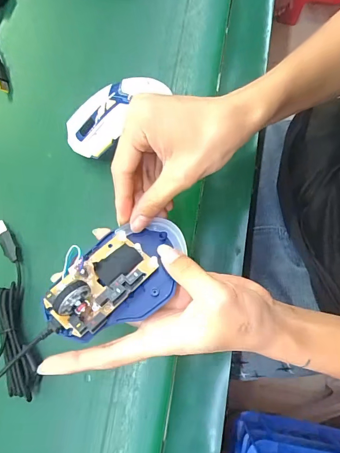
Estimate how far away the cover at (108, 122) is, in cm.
35.9
